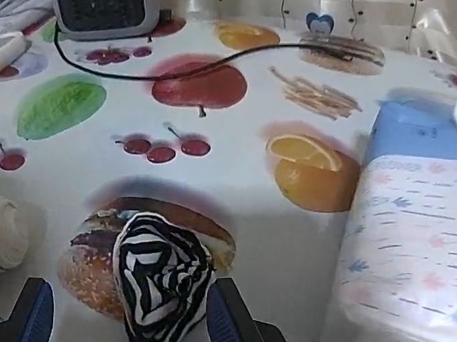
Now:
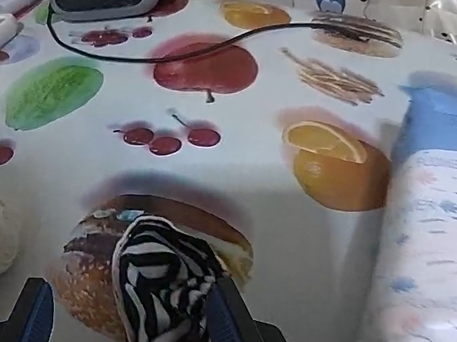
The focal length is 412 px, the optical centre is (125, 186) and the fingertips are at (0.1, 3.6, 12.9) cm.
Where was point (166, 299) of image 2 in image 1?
[158, 281]
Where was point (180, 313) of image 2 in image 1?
[170, 292]
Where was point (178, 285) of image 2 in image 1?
[169, 269]
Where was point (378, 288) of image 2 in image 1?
[339, 270]
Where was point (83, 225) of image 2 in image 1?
[88, 223]
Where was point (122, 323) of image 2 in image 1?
[121, 304]
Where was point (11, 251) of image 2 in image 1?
[22, 247]
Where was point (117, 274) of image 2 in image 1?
[117, 262]
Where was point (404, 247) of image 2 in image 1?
[360, 236]
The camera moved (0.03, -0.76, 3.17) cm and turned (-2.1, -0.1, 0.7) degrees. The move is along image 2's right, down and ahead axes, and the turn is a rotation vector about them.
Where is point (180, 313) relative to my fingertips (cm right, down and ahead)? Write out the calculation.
Same point in image 1: (170, 292)
Lens distortion: too large to triangulate
Depth by eye: about 14.8 cm
Right of the camera: about 2.0 cm
Down from the camera: about 4.8 cm
From the fingertips = (right, down, depth) - fingertips = (2.0, 4.8, 14.8) - (0.1, 3.6, 12.9) = (1.9, 1.2, 1.9) cm
Between the fingers? no
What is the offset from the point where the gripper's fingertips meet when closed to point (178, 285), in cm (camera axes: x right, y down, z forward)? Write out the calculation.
Same point in image 1: (169, 269)
Lens distortion: small
With the camera's turn undone = (169, 269) rotated by (2.1, 0.1, -0.7) degrees = (170, 253)
Parallax in y = 253 - 285 = -32 px
Pixels from centre = 253 - 186 = 67 px
Depth = (focal length * move down - pixels from centre * move ahead) / parallax = (412 * (-0.76) - 67 * 3.17) / (-32) = (-313.12 - 212.39) / (-32) = -525.51 / (-32) = 16.4 cm
Right of the camera: about 2.2 cm
Down from the camera: about 4.1 cm
From the fingertips = (right, down, depth) - fingertips = (2.2, 4.1, 16.4) - (0.1, 3.6, 12.9) = (2.1, 0.5, 3.5) cm
Between the fingers? no
